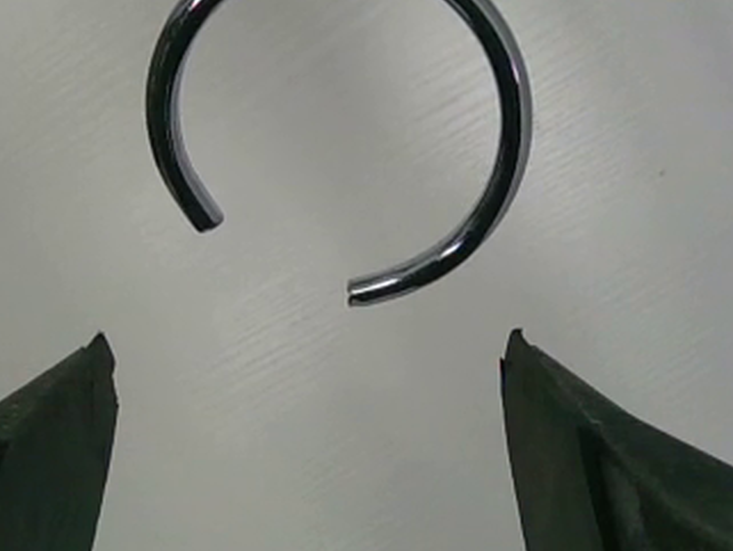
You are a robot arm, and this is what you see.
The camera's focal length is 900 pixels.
> What's the z-distance of the point at <204, 478> from the camera?
39.1 cm
> Depth of the point at <140, 42> from the viewer?
32.4 cm
> What's the depth of the point at <293, 218> in this frame?
35.0 cm
> Estimate how far from the lens the point at <343, 460> is.
39.0 cm
> camera to the point at <693, 417> distance pls
38.7 cm
> In this photo, does the point at <131, 458> lie less than 88 cm from the point the shot was taken from? Reply YES or NO.
YES
> does the point at <238, 209> exceed 50 cm in distance from the camera
Reply YES or NO.
NO
